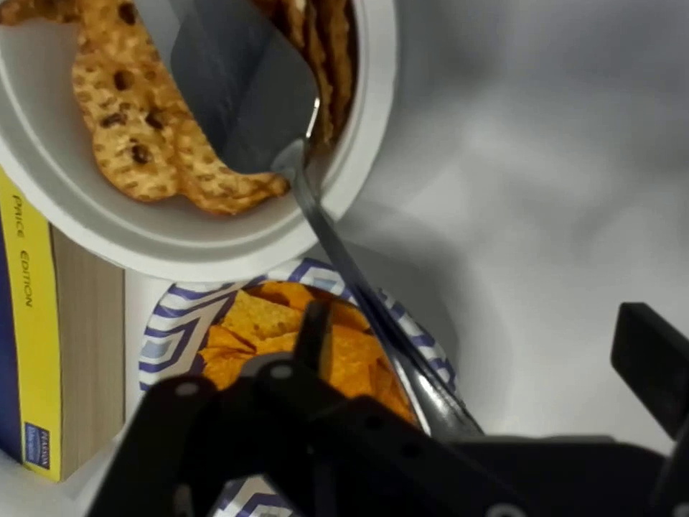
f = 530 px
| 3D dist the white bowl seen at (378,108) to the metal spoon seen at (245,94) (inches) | 2 |
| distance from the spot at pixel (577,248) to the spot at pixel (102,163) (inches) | 7 |
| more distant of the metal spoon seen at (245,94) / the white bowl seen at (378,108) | metal spoon |
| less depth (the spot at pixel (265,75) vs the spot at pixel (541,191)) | spot at pixel (265,75) |
